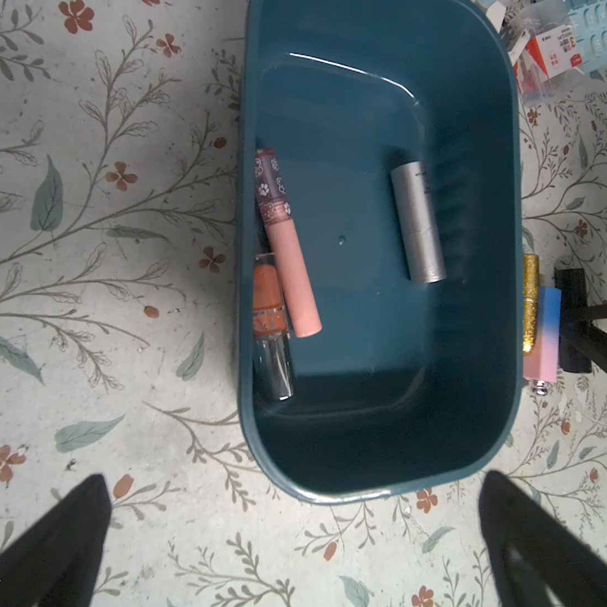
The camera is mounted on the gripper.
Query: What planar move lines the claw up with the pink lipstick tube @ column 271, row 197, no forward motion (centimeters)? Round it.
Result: left: 1, up: 3
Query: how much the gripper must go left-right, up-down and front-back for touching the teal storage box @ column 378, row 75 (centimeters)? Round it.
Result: right: 6, up: 9, forward: 22
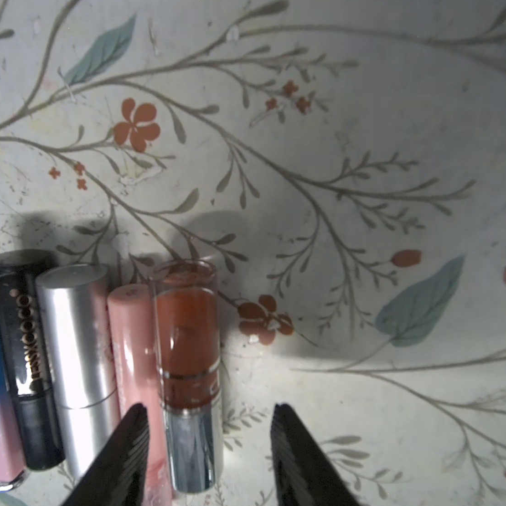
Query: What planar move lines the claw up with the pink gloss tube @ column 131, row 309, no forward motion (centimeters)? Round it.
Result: left: 3, up: 3
